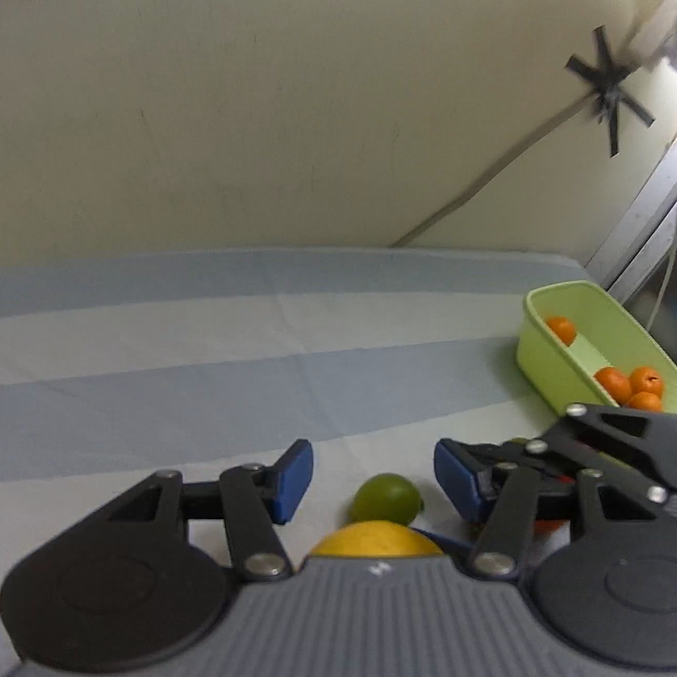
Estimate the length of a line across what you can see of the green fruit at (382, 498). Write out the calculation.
True size ≈ 3.0 cm
Edges: (353, 498), (422, 500)
Size in pixels = √((422 - 353)² + (500 - 498)²) = 69 px
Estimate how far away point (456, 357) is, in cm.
28.9
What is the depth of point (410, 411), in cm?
23.7
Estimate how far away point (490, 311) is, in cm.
35.6
